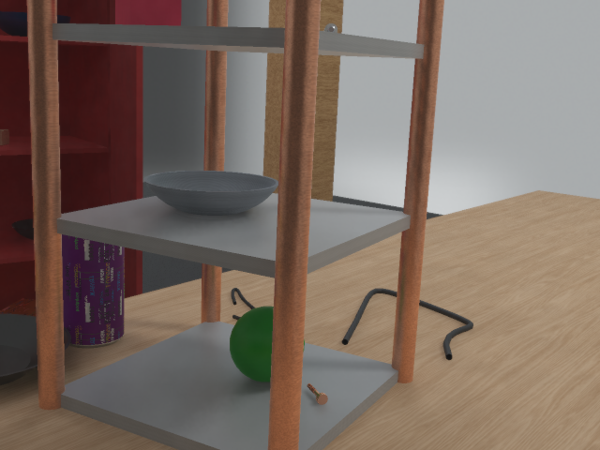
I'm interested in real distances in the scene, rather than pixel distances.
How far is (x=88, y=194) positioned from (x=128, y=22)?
5.216 feet

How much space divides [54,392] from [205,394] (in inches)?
4.88

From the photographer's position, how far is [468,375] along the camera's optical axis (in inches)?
28.68

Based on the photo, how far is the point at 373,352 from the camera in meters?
0.777

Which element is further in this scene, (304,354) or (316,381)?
(304,354)

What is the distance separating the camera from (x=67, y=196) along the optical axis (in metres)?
2.209

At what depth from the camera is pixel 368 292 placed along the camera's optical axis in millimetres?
958

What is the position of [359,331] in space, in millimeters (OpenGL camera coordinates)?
(67, -119, -836)

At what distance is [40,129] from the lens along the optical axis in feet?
1.867

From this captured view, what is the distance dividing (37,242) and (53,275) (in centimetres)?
2.9

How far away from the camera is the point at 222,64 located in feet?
2.469

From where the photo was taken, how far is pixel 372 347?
79.0 centimetres

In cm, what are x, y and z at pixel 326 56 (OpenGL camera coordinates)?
(13.4, 84.2, -372.7)

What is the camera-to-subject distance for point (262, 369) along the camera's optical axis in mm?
634

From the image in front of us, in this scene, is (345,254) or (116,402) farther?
(116,402)

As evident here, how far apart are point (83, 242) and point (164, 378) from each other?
0.162 m

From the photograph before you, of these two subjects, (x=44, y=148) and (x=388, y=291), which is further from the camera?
(x=388, y=291)
